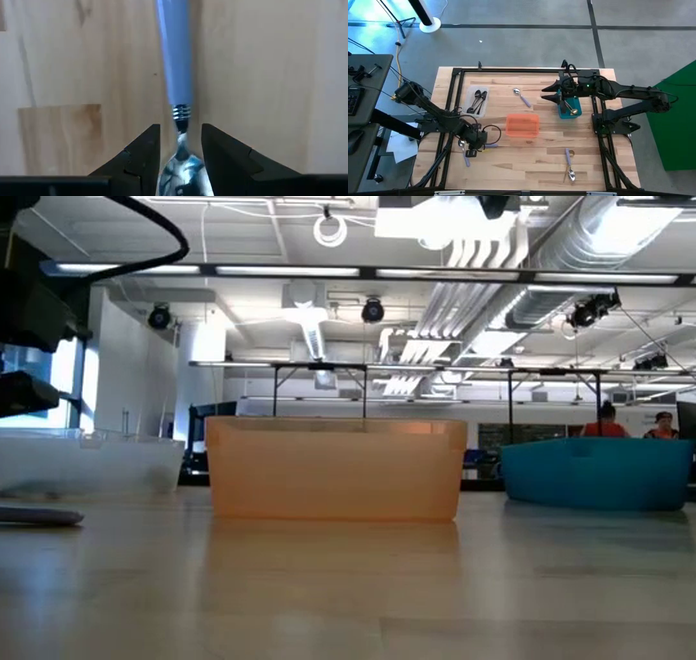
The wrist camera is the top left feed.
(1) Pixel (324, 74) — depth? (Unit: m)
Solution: About 0.139 m from the camera.
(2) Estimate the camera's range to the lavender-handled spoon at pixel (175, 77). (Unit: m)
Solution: Around 0.111 m.
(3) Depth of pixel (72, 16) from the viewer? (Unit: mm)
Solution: Looks like 105 mm.
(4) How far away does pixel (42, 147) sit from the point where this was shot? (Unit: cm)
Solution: 11.0 cm.
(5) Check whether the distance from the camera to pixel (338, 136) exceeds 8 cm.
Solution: Yes.
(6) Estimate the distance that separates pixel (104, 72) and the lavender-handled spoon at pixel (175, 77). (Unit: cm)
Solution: Looks like 4.0 cm.
